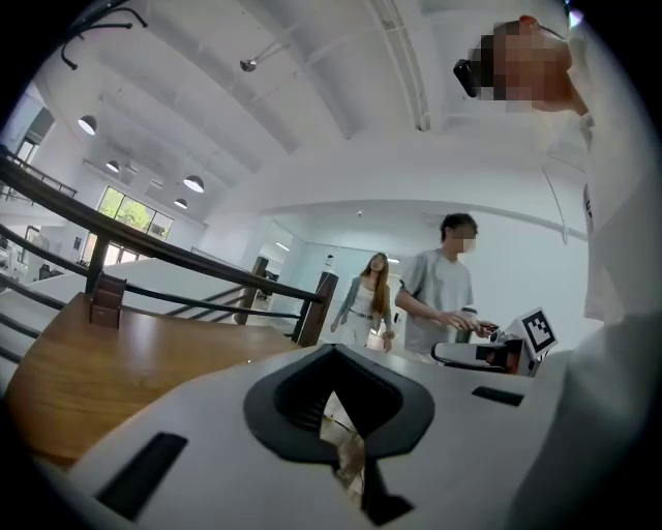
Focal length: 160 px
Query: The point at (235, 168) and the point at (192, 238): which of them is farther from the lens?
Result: The point at (192, 238)
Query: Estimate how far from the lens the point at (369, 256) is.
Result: About 3.61m
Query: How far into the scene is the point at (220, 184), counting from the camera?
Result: About 4.30m
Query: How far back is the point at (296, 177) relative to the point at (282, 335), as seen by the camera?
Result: About 1.65m
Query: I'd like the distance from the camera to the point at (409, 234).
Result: About 3.25m
